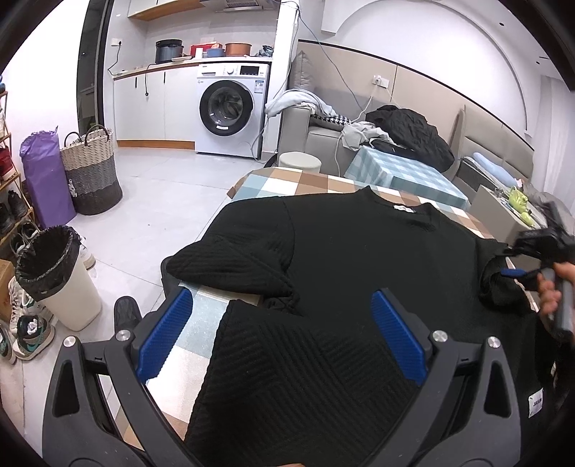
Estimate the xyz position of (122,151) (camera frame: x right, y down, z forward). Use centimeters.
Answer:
(-202.4, -96.4, 215.9)

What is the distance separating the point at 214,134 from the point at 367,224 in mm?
2041

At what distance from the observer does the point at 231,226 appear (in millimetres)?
367

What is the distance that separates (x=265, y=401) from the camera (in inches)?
5.84

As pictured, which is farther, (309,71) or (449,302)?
(309,71)

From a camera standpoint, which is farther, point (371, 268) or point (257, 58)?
point (257, 58)

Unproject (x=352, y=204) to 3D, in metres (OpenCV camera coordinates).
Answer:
(0.161, -0.051, 0.486)

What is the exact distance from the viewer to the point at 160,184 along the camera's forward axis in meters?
1.55

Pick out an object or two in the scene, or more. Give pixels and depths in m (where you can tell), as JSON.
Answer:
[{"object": "white bin", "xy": [58, 276]}, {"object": "table", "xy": [259, 183], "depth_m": 0.527}, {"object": "washing machine", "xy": [230, 111], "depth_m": 1.952}, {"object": "purple bag", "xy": [42, 175]}, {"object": "woven basket", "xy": [91, 169]}, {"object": "black sweater", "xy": [360, 252], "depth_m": 0.348}]

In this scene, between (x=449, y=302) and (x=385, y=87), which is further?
(x=385, y=87)

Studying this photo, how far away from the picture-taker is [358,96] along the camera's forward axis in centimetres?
205.4

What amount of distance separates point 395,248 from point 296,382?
30.0 cm

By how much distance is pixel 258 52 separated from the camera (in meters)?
1.81

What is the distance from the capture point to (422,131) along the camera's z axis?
1.48m

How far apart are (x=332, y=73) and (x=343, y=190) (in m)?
2.18

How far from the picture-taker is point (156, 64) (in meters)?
1.78

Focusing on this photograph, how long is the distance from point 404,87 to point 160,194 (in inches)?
106.88

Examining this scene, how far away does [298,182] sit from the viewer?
0.56 m
